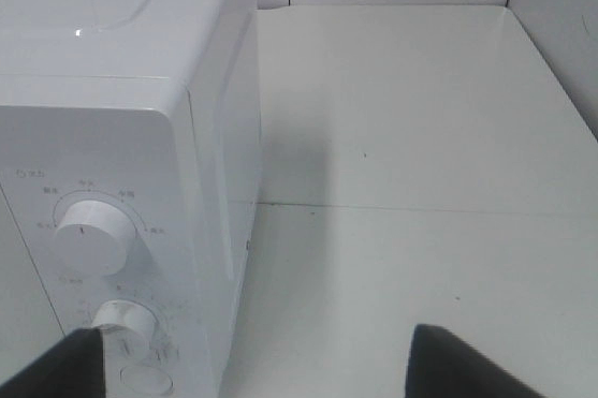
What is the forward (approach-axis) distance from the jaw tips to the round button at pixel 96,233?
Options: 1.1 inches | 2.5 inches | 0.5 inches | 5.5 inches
5.5 inches
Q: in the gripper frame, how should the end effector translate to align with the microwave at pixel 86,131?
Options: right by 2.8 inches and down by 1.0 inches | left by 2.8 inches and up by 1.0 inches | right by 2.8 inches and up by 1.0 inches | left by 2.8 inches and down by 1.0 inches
left by 2.8 inches and up by 1.0 inches
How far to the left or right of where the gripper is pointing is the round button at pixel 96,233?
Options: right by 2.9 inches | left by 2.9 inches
left by 2.9 inches
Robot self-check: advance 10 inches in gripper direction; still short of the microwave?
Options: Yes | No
No
